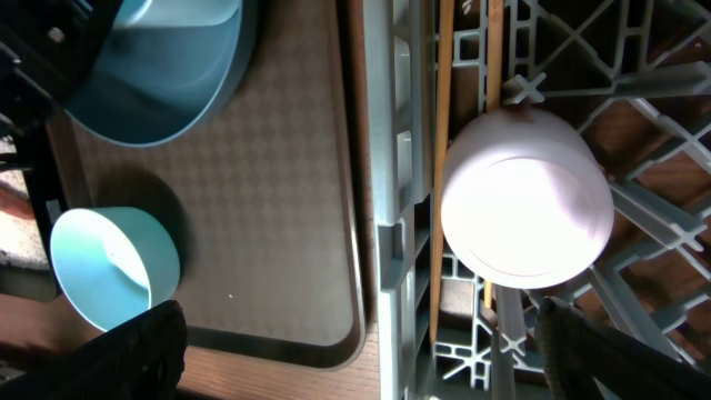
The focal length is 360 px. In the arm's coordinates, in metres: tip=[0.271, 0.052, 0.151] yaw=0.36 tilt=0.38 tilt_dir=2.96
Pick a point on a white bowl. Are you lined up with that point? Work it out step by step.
White bowl: pixel (529, 211)
Going straight down, the gripper lands at: (411, 229)
Offset right in the image ≈ 0.046 m
Offset up in the image ≈ 0.023 m
Image right, in the arm's axes = (cos(yaw), sin(yaw)) = (cos(0.36), sin(0.36)) = (0.936, 0.352)
Image up, in the arm's axes = (-sin(yaw), cos(yaw)) = (-0.352, 0.936)
Move = offset right * image right + offset up * image up = 0.046 * (0.936, 0.352) + 0.023 * (-0.352, 0.936) = (0.035, 0.038) m
Goal = tip + move = (0.271, 0.052) + (0.035, 0.038) = (0.306, 0.090) m
Length of the move = sqrt(0.035^2 + 0.038^2) = 0.052 m
Lined up (within 0.02 m)? 0.052 >= 0.02, so no
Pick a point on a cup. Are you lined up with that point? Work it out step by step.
Cup: pixel (112, 248)
Going straight down, the gripper lands at: (411, 229)
Offset right in the image ≈ -0.311 m
Offset up in the image ≈ -0.076 m
Image right, in the arm's axes = (cos(yaw), sin(yaw)) = (cos(0.36), sin(0.36)) = (0.936, 0.352)
Image up, in the arm's axes = (-sin(yaw), cos(yaw)) = (-0.352, 0.936)
Move = offset right * image right + offset up * image up = -0.311 * (0.936, 0.352) + (-0.076) * (-0.352, 0.936) = (-0.264, -0.181) m
Goal = tip + move = (0.271, 0.052) + (-0.264, -0.181) = (0.007, -0.129) m
Length of the move = sqrt((-0.264)^2 + (-0.181)^2) = 0.320 m
Lined up (within 0.02 m)? 0.320 >= 0.02, so no
